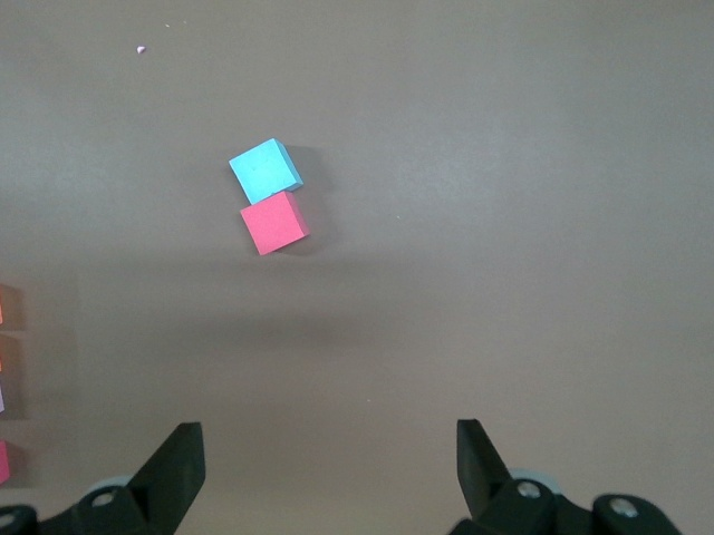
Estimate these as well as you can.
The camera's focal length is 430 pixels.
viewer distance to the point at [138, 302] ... 59.9 centimeters
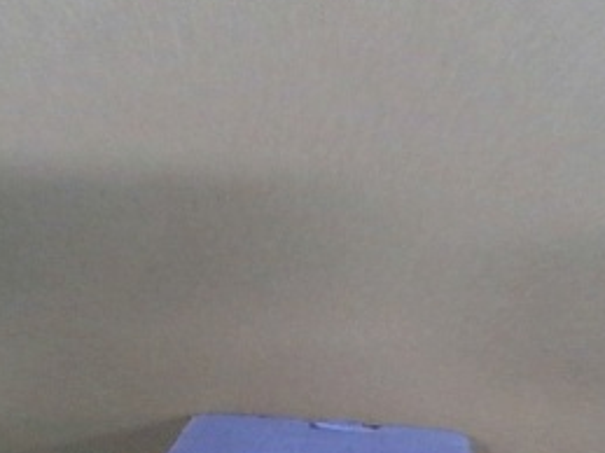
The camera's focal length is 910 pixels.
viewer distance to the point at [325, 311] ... 19.0 centimeters
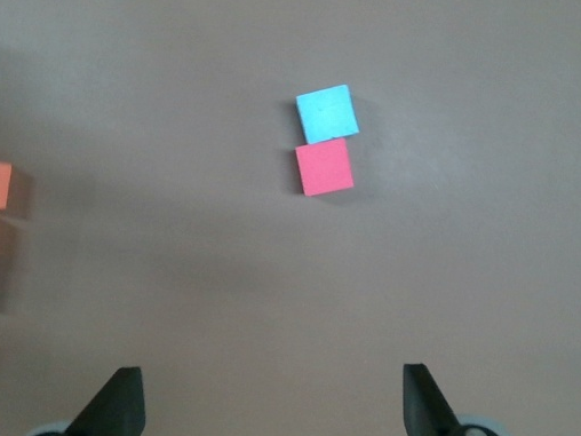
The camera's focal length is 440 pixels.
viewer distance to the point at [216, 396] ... 62.4 centimeters
